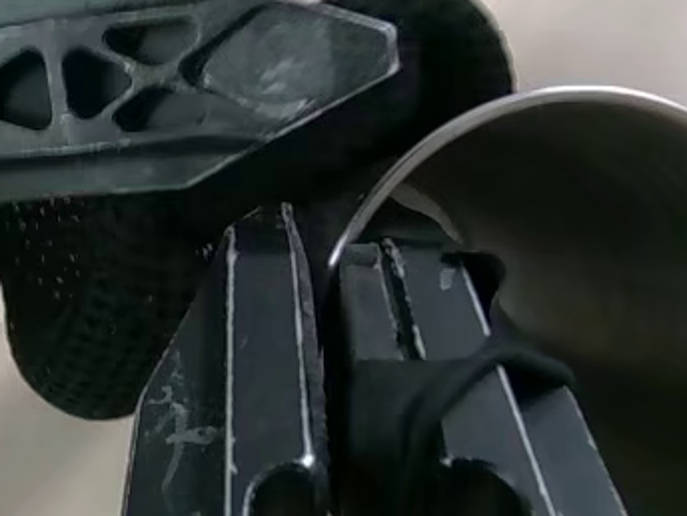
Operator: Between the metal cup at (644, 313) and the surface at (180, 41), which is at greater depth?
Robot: It's the metal cup at (644, 313).
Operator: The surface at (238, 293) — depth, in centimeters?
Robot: Somewhere near 7.0 cm.
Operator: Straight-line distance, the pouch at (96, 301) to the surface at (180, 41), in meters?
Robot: It's about 0.042 m.
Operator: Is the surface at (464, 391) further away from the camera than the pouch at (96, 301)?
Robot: No
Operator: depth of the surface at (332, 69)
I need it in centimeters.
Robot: 8.5 cm, roughly.
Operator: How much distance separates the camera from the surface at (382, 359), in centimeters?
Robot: Roughly 6.8 cm.
